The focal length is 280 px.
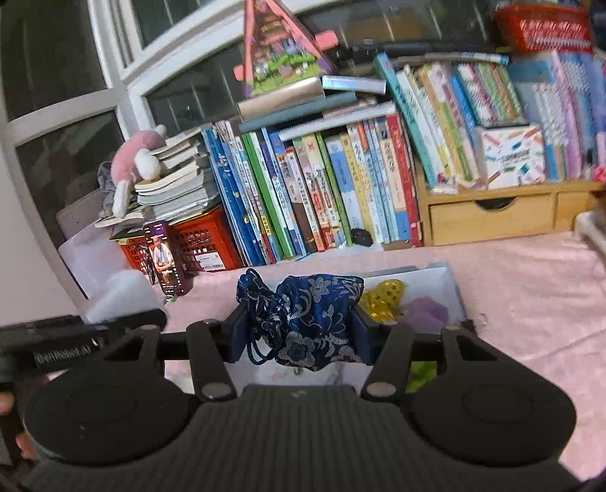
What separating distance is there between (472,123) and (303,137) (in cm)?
29.6

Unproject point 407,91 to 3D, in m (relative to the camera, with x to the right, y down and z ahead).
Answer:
(0.178, -0.246, 0.395)

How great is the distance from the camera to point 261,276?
52.5 centimetres

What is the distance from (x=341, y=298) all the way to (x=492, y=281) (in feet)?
1.049

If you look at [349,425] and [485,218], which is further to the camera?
[485,218]

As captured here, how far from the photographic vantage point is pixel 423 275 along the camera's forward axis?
1.187 ft

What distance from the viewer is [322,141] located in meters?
0.462

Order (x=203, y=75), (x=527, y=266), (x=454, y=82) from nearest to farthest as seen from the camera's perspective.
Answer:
(x=527, y=266) → (x=454, y=82) → (x=203, y=75)

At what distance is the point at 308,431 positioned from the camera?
0.145 feet

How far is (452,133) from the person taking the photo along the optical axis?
40.4 cm

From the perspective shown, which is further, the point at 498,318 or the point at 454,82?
the point at 454,82

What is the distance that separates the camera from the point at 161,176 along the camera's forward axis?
0.531 meters

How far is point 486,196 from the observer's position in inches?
14.74

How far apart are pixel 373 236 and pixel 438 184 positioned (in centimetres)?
16.0

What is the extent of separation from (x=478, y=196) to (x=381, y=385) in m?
0.430

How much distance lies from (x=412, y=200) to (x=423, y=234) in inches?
2.56

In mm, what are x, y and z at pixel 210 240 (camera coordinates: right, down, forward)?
(-181, -1, 556)

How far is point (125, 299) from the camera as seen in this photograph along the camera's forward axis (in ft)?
0.557

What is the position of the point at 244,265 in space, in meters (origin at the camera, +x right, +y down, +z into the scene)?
(-0.118, 0.052, 0.590)

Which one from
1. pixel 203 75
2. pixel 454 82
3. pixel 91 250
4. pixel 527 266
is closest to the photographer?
pixel 527 266

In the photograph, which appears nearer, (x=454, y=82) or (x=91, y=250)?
(x=454, y=82)

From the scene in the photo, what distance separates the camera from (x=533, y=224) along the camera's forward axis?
0.351m

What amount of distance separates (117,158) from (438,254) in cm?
68.4
